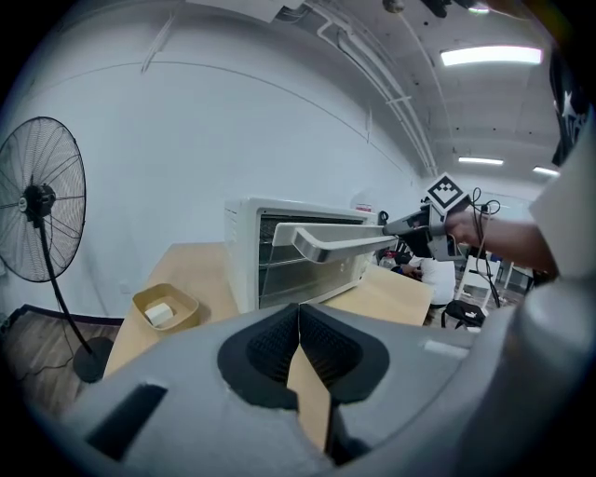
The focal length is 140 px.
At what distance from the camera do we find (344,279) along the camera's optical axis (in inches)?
16.37

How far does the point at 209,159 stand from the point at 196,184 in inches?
7.71

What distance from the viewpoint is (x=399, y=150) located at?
2384mm

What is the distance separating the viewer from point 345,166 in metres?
1.56

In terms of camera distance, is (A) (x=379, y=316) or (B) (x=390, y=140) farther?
(B) (x=390, y=140)

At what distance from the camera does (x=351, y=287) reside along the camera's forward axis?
0.48 meters

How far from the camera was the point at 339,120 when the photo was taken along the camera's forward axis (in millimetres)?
1384

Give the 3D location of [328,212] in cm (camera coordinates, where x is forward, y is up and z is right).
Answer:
(29.3, 5.0, 6.4)

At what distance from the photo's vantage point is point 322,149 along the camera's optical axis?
1.33 metres

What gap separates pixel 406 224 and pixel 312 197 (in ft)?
3.93

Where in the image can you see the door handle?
[341, 243]

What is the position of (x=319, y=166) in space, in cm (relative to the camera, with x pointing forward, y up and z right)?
(135.7, 72.4, 22.6)

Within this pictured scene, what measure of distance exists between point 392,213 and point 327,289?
2.92m

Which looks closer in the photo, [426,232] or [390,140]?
[426,232]

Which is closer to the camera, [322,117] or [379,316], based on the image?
[379,316]

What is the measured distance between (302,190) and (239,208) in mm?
1169

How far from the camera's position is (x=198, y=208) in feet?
2.79

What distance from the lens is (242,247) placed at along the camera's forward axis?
22.0cm
